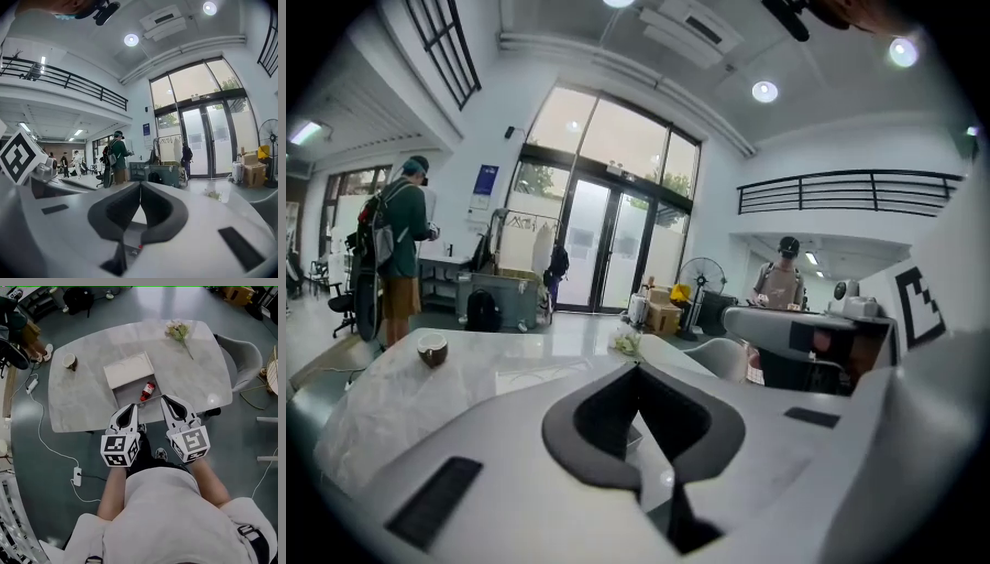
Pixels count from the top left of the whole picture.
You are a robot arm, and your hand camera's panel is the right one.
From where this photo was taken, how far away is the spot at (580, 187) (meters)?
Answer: ~2.550 m
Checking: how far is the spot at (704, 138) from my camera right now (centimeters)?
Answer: ~322.6 cm
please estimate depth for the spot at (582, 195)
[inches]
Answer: ~102.0 in
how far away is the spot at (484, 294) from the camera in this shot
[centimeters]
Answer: ~150.8 cm
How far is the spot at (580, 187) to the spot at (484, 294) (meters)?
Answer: ~2.185 m
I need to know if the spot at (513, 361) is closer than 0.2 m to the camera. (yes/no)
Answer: No
